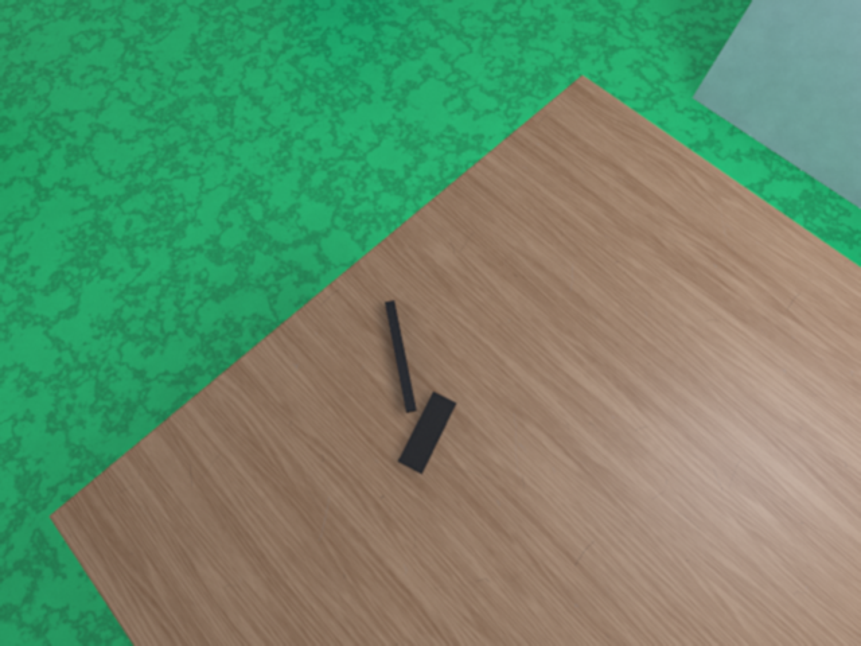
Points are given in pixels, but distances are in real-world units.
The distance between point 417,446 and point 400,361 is 2.9 inches.
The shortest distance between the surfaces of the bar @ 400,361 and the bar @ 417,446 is 0.2 inches.
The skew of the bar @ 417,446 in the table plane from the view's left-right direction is 63 deg.
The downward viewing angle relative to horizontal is 69 deg.
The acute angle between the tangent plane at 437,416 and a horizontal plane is 0 deg.
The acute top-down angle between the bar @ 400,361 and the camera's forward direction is 12 deg.
